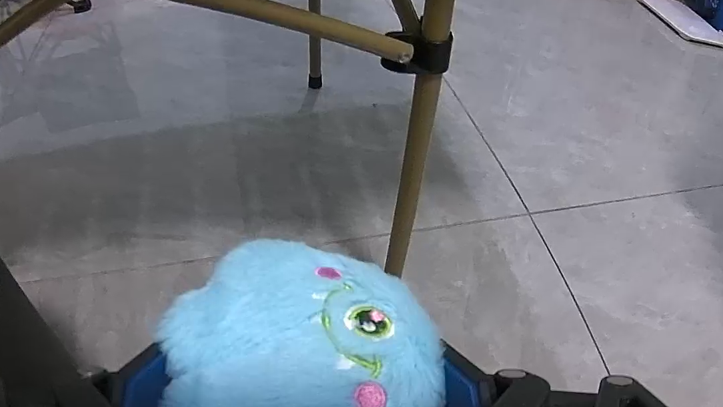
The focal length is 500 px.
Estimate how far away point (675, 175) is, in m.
0.69
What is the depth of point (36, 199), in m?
0.64
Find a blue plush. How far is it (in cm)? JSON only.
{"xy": [301, 363], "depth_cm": 11.0}
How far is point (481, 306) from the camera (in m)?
0.54
